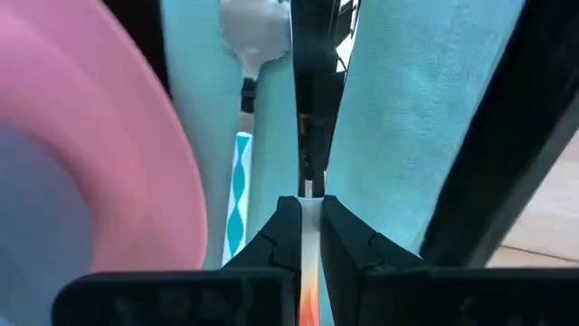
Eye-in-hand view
how far away is pixel (563, 76) from the camera in this shot
(A) 5.5 in (B) 8.9 in (C) 14.4 in (D) 3.4 in
=> (D)
Determine whether pixel (156, 32) is positioned at a distance of less than 6.2 in from the camera.
(A) No (B) Yes
=> (B)
At what distance from the camera does pixel (479, 23) appear?
(A) 2.4 in (B) 1.7 in (C) 3.4 in
=> (C)
Under 2 in from the camera, pixel (539, 265)?
(A) Yes (B) No
=> (B)
Looking from the camera, how much further away is pixel (197, 129) than pixel (335, 201)?
(A) 1.0 in (B) 2.1 in (C) 0.5 in (D) 4.2 in
=> (A)
distance camera pixel (302, 202)
(A) 7.0 in (B) 4.0 in
=> (B)
How far is pixel (335, 201) located from pixel (563, 76)?
(A) 4.4 in (B) 3.1 in
=> (B)
